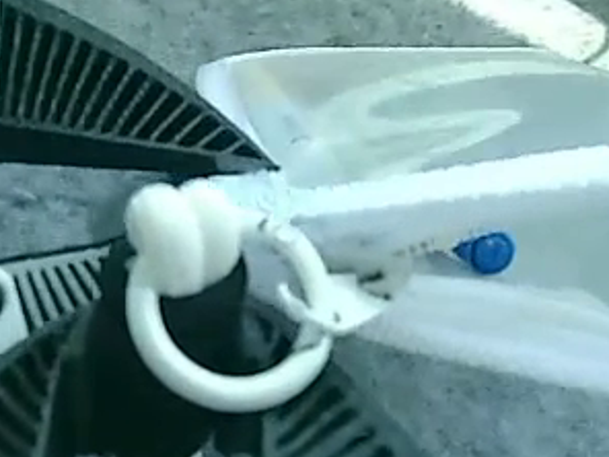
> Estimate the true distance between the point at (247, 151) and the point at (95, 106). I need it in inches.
1.5
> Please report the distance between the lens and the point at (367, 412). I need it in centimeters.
10.3
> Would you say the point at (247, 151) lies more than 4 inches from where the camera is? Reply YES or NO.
YES
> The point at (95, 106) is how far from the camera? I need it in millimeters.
148
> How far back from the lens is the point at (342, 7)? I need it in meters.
0.352
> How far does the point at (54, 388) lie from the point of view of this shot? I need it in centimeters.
10.8
